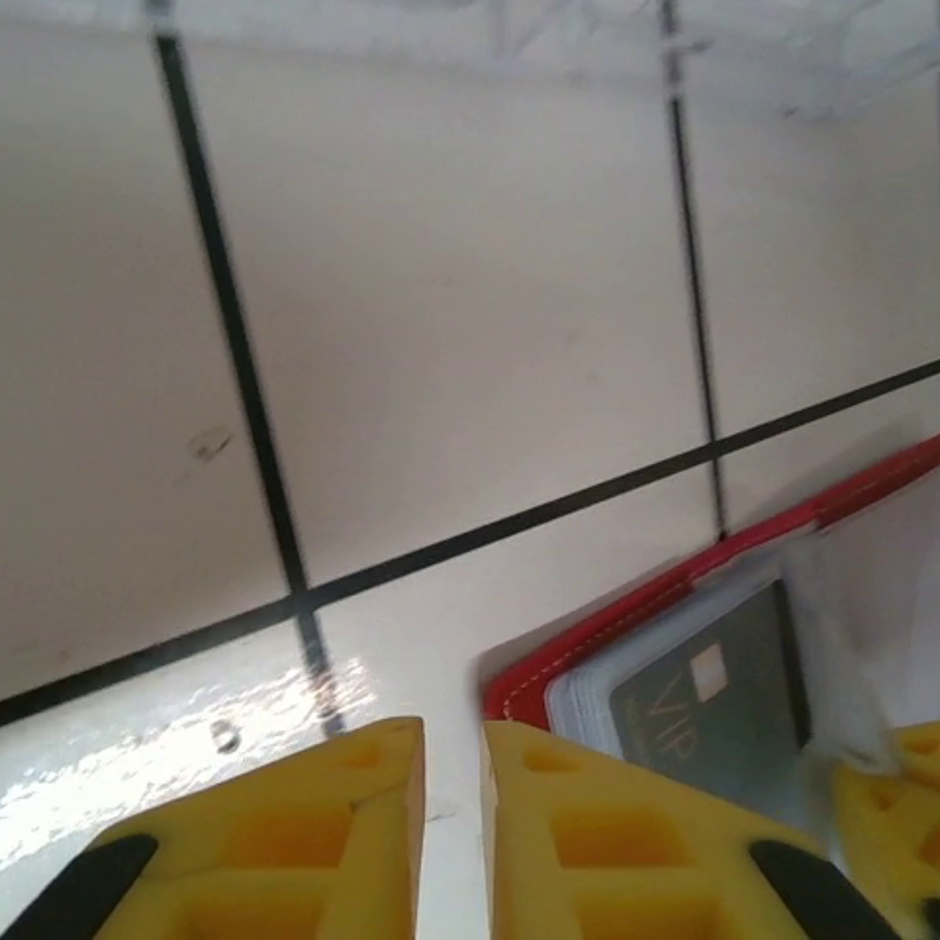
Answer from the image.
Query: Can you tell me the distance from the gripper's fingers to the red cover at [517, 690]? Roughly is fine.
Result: 2 inches
